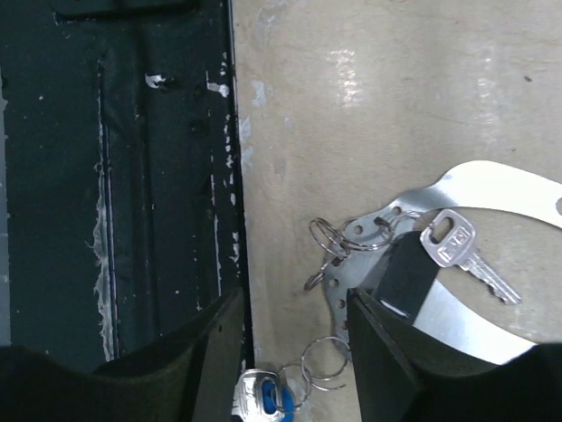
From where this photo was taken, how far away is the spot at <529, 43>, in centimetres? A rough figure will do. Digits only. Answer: 18
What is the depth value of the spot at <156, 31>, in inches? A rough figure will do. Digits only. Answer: 8
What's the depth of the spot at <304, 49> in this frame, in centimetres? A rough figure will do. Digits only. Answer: 19
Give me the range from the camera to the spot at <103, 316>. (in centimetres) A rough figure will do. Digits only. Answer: 18
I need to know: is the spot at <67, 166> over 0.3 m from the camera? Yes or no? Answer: no
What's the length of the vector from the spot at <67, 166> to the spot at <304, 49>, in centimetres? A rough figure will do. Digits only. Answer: 13
